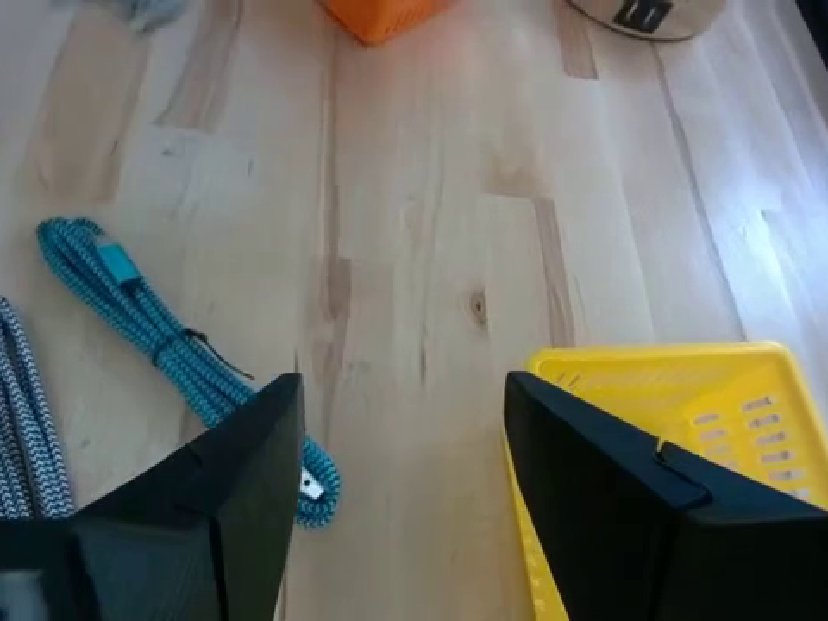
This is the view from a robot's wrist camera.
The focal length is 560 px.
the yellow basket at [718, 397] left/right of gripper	Right.
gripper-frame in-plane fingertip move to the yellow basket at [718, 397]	Right: 14.0 centimetres; down: 6.2 centimetres.
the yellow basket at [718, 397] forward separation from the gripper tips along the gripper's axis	11.3 centimetres.
